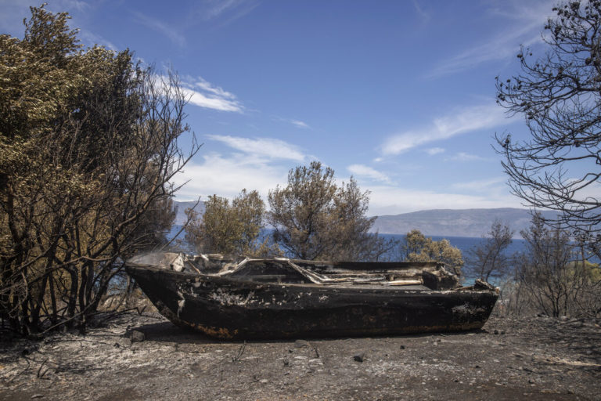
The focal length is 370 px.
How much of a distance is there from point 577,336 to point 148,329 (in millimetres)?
7798

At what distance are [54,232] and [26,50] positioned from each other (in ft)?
9.85

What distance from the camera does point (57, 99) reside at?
6324 mm

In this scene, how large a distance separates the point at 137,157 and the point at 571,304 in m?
15.0

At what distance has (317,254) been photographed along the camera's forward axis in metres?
19.3

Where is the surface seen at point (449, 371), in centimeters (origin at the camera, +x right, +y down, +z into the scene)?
(201, 231, 502)

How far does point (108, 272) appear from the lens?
22.6ft

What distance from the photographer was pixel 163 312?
647cm

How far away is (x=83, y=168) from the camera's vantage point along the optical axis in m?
7.98

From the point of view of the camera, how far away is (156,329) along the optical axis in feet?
23.4

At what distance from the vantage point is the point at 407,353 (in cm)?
581

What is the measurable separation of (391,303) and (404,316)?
1.24 ft

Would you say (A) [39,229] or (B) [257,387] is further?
(A) [39,229]

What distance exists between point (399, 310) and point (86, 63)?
26.1 ft

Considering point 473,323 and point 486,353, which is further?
point 473,323

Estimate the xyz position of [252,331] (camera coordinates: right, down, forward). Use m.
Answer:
(-0.83, 2.25, 6.39)

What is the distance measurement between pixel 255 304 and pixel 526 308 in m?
17.8

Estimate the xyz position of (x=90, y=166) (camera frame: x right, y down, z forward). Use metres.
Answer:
(-4.86, -0.79, 8.59)

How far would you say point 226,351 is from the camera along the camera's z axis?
19.5ft

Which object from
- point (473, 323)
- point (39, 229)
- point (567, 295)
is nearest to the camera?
point (39, 229)

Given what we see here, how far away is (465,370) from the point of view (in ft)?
16.6

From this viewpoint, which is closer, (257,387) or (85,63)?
(257,387)

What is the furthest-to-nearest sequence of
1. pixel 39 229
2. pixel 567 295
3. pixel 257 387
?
pixel 567 295 > pixel 39 229 > pixel 257 387
